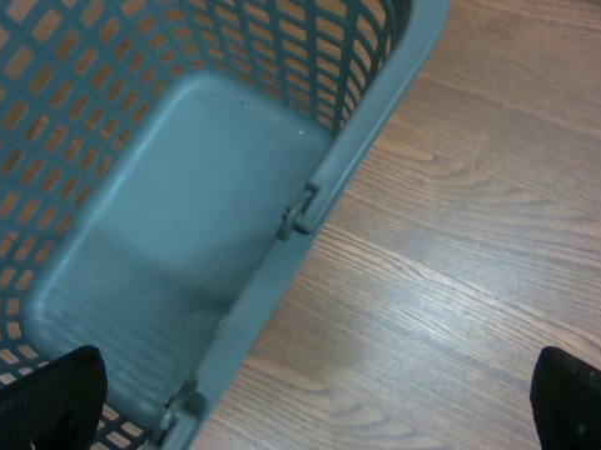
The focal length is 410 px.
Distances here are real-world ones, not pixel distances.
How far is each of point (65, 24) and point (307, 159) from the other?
251mm

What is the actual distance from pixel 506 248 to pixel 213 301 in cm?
32.3

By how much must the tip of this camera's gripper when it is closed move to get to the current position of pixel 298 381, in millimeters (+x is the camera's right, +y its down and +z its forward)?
(-3, 133, 336)

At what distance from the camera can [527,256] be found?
0.431 m

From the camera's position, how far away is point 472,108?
18.51 inches

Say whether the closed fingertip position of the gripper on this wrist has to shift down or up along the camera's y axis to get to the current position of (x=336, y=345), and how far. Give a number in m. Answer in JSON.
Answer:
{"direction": "down", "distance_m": 0.095}

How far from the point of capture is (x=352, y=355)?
431 millimetres

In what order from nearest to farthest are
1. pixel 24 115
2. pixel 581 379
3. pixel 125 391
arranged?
pixel 581 379 < pixel 24 115 < pixel 125 391

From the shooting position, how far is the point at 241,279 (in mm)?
441

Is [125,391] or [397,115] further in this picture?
[397,115]

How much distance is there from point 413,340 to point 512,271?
0.427 ft

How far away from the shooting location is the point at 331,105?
393 millimetres

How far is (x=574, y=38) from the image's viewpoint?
474mm

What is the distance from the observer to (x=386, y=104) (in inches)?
7.32

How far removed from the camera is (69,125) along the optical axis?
386 millimetres

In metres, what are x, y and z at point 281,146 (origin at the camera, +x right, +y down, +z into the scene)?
(-0.022, -0.089, 0.465)

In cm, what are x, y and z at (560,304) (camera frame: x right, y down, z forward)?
(27.4, 8.4, 41.8)

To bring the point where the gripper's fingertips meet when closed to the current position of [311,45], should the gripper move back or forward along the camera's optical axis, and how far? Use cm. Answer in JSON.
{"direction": "forward", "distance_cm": 22.9}

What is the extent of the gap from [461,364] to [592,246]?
19.1 centimetres

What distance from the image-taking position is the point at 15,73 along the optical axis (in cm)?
31.8

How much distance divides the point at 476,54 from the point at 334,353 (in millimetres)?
389

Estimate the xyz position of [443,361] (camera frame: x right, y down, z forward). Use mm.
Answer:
(150, 143, 420)

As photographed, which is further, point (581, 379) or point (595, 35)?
point (595, 35)

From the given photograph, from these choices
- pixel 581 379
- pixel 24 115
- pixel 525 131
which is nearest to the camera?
pixel 581 379

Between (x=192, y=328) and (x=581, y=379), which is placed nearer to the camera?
(x=581, y=379)

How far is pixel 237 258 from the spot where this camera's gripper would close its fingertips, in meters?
0.358

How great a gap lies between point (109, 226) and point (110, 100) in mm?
141
